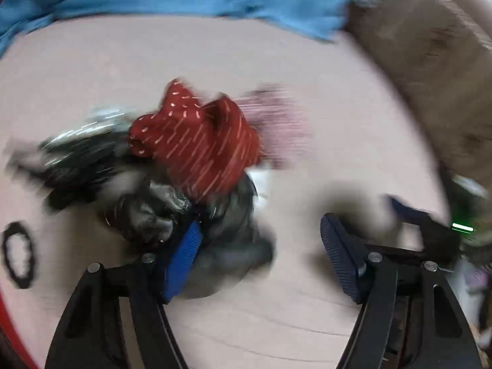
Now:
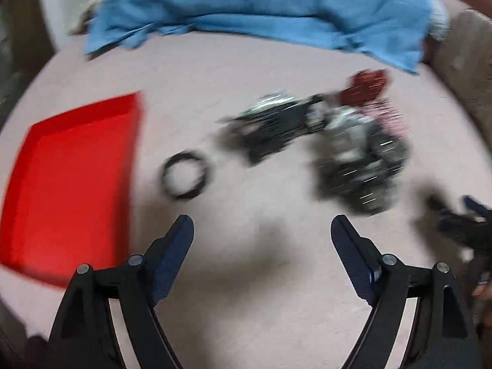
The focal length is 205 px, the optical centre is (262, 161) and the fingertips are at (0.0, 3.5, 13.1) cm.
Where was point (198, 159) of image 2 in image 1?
[24, 233]
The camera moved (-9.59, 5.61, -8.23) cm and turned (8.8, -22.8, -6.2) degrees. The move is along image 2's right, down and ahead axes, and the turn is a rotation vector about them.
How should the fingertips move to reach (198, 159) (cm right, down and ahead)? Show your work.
In image 1: (24, 233)
Lens distortion: too large to triangulate
Depth ~ 21.6 cm
Right of the camera ~ -7.0 cm
Down from the camera ~ -0.3 cm
Offset = (right, down, depth) - fingertips = (-7.0, -0.3, 21.6) - (0.0, 3.5, 13.1) = (-7.0, -3.8, 8.5) cm
Between the fingers? no
